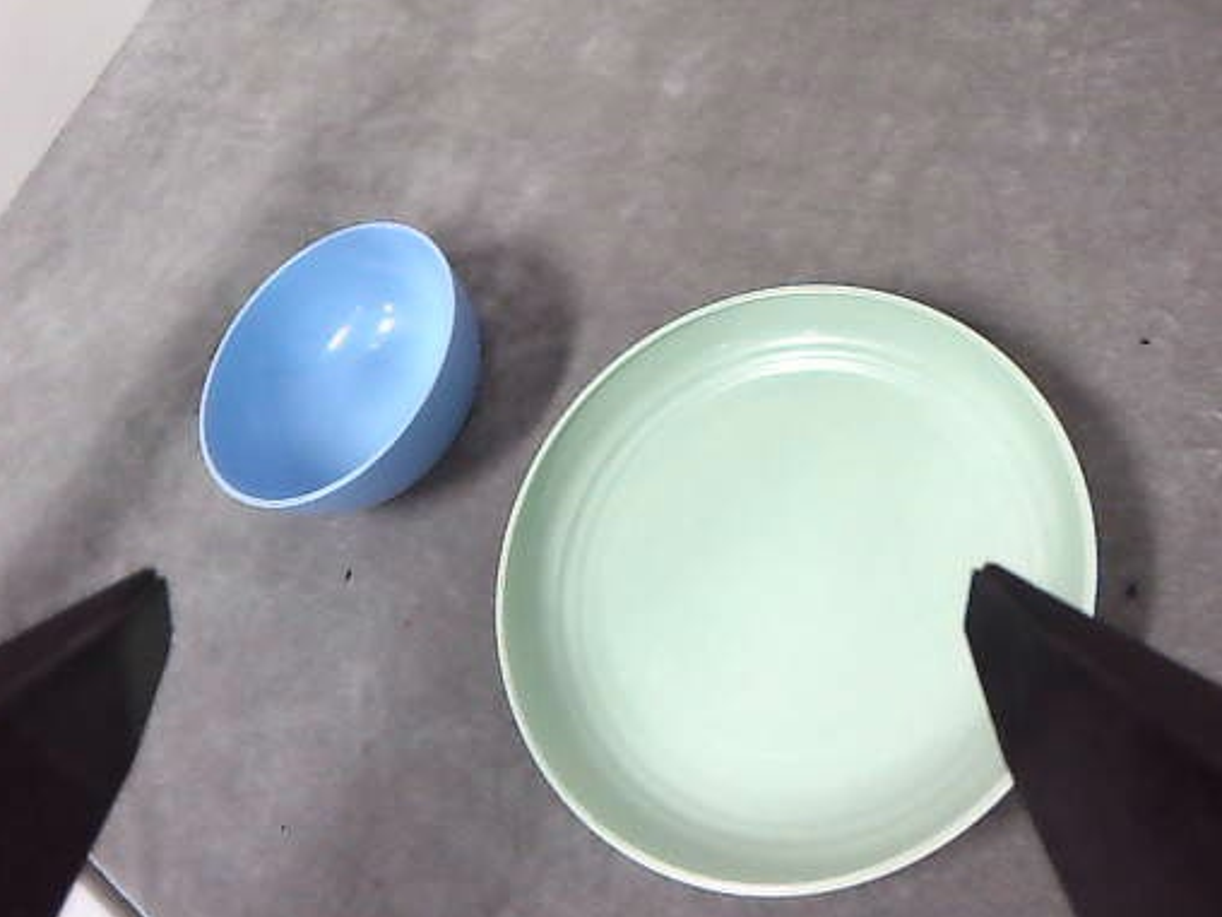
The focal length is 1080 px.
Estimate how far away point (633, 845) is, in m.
0.34
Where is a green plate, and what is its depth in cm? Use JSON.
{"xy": [754, 523], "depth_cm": 38.4}
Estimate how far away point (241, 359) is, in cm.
50.4
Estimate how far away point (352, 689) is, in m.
0.44
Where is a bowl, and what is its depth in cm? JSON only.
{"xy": [342, 379], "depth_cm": 51.7}
